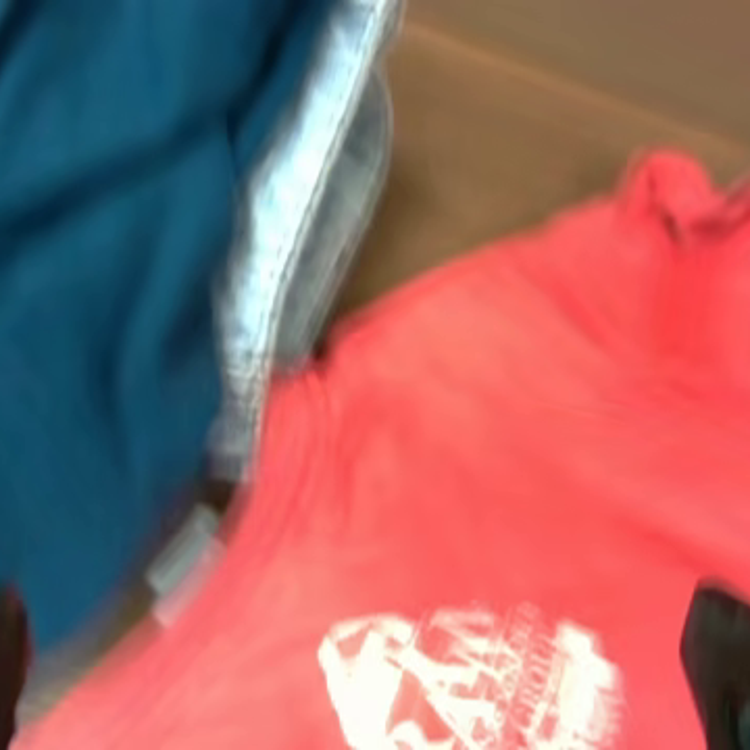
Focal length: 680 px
The gripper's remaining advance to be level with the red cloth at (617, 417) is 19.1 cm.
With respect to the fingers, the red cloth is located on the right.
